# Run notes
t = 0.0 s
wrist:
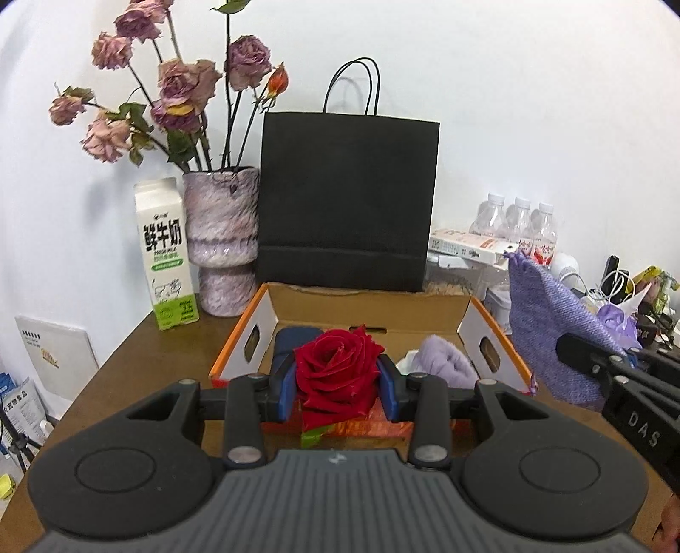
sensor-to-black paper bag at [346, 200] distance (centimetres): 44
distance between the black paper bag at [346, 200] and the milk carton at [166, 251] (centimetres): 28
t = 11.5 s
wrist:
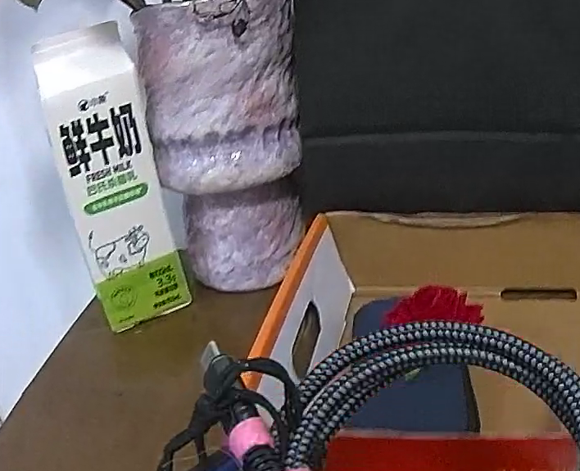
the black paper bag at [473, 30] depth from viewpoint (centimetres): 38
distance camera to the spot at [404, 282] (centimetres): 46
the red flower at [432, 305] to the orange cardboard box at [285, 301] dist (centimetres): 8
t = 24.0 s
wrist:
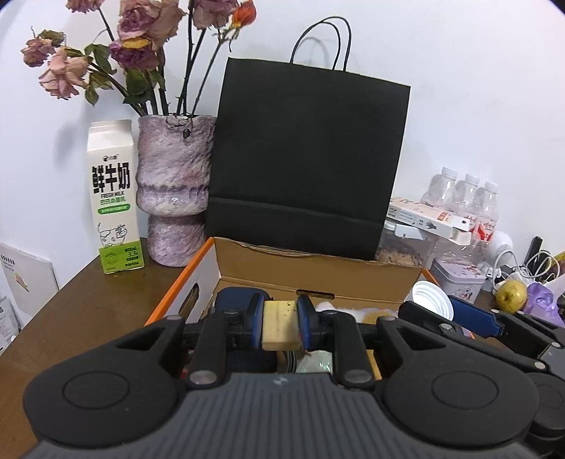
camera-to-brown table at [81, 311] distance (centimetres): 27
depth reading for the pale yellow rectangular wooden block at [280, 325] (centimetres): 13
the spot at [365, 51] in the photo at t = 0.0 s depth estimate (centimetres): 44
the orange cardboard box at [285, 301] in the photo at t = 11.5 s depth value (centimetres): 34
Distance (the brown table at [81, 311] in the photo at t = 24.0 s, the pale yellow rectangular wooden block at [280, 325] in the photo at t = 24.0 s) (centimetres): 31
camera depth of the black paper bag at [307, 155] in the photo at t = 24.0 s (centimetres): 33
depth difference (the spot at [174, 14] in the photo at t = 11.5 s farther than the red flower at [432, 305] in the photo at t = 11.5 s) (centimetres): 7
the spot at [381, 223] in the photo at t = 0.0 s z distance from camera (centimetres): 45
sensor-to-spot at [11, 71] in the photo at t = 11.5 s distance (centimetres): 59
